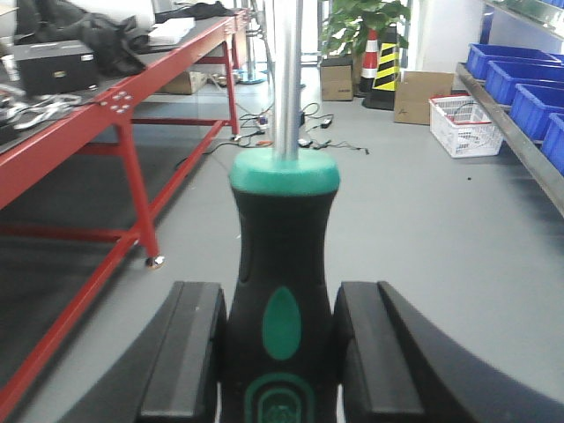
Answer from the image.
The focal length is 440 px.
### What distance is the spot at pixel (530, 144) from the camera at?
Roughly 195.8 cm.

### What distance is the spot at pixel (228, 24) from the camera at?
Roughly 273.6 cm.

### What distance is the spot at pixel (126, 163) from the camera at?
Roughly 164.1 cm.

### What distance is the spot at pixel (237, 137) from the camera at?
Roughly 309.9 cm.

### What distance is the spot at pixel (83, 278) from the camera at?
Roughly 187.1 cm.

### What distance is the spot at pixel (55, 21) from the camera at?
Roughly 198.3 cm.

